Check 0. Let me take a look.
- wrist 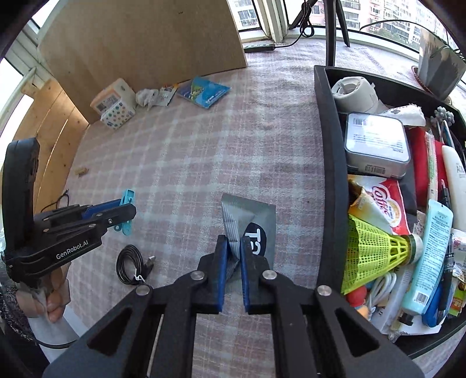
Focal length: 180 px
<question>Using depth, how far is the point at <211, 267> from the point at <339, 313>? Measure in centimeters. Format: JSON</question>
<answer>{"value_cm": 6.6}</answer>
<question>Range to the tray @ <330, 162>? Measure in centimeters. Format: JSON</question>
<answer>{"value_cm": 14.4}</answer>
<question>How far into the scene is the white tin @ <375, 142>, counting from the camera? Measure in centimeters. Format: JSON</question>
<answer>{"value_cm": 11.9}</answer>
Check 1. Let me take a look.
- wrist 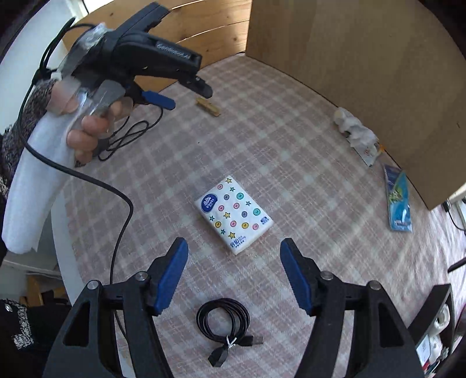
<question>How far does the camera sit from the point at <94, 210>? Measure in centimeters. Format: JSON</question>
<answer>{"value_cm": 23.4}</answer>
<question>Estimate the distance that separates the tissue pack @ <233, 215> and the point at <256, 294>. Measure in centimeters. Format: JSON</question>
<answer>{"value_cm": 9.4}</answer>
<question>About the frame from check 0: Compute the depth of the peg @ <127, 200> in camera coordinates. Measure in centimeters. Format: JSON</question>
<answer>{"value_cm": 18.4}</answer>
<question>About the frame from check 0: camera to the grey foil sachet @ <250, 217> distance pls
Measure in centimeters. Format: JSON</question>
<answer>{"value_cm": 13.2}</answer>
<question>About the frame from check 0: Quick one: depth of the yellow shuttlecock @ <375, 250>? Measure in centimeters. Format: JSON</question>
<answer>{"value_cm": 8.5}</answer>
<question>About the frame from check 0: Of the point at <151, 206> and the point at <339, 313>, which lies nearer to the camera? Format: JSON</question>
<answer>{"value": "point at <339, 313>"}</answer>
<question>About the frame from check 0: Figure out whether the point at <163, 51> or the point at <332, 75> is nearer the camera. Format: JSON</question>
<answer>{"value": "point at <332, 75>"}</answer>
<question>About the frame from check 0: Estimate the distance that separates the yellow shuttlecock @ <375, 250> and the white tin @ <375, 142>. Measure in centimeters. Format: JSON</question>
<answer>{"value_cm": 9.7}</answer>
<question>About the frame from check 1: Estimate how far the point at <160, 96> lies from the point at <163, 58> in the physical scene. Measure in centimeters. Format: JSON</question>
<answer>{"value_cm": 11.2}</answer>
